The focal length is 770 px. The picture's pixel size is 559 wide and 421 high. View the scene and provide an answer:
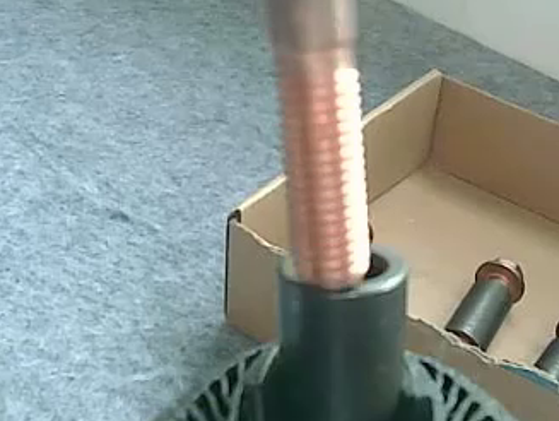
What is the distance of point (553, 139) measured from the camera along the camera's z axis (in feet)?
1.085

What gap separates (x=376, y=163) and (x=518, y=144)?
6.6 cm

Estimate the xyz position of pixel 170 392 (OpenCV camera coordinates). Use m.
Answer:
(-0.036, 0.061, 0.264)

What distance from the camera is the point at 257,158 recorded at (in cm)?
38.3

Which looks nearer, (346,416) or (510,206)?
(346,416)

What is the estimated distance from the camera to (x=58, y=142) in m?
0.377

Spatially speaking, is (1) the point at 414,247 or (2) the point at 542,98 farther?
(2) the point at 542,98

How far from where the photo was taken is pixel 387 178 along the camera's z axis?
14.20 inches

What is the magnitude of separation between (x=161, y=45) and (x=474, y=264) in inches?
9.46

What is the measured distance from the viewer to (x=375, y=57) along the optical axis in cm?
48.7

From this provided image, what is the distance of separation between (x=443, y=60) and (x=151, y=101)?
0.631ft

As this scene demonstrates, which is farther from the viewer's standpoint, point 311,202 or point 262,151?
point 262,151

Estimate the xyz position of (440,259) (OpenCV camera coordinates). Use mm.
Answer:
(70, 21, 329)

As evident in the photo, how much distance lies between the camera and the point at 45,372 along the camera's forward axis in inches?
10.60

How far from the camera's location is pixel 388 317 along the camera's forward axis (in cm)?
10.1

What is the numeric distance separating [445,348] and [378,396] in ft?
0.411

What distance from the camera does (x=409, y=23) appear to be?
0.535 m
